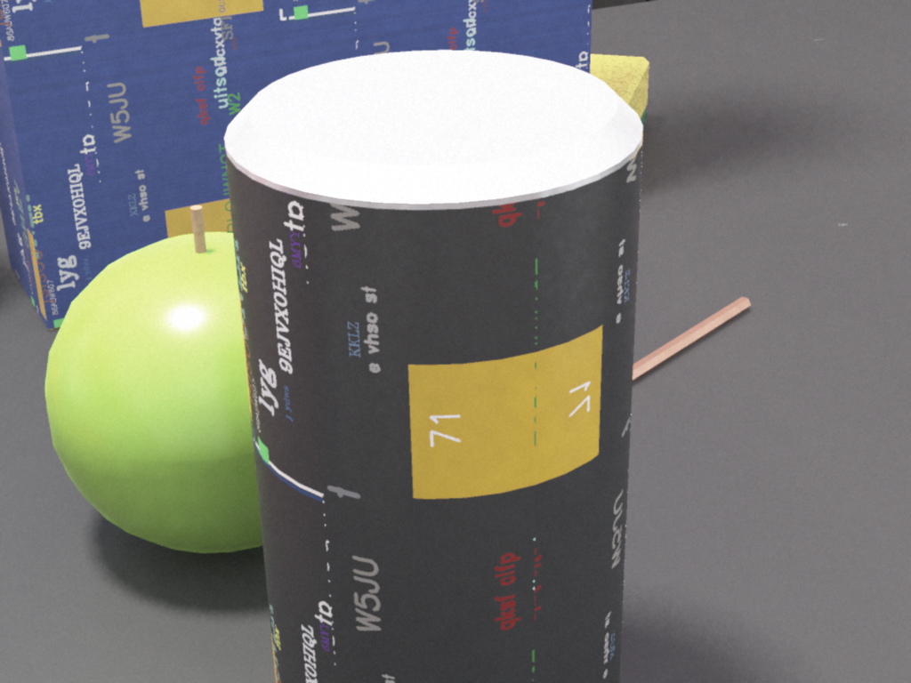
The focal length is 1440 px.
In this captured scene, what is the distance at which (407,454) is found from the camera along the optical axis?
219 mm

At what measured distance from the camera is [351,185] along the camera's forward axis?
20.2cm

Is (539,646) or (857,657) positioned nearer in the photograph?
(539,646)

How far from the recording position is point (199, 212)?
1.002 feet

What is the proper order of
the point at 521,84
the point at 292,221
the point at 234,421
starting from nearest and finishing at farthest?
the point at 292,221 < the point at 521,84 < the point at 234,421

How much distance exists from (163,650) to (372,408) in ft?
0.36

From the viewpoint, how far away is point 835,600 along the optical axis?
1.014ft

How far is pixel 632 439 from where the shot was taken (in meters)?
0.37

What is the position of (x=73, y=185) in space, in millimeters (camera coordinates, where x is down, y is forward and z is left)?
(-45, 416, 110)

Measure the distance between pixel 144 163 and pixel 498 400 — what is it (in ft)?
0.78

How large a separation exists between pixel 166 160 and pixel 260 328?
21.5cm

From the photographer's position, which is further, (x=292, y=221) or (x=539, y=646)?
(x=539, y=646)

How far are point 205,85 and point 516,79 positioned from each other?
206 millimetres

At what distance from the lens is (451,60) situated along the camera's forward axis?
24.7cm

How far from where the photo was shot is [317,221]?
0.21 meters

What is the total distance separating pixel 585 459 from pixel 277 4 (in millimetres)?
237

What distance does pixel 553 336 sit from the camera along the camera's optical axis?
0.705ft

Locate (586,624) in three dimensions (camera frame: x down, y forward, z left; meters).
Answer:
(0.048, 0.246, -0.022)

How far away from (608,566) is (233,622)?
9.6 centimetres

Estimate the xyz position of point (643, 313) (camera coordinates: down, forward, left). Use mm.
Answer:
(-8, 434, -57)

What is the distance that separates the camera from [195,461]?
11.48 inches

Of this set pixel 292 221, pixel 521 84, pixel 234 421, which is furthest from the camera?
pixel 234 421
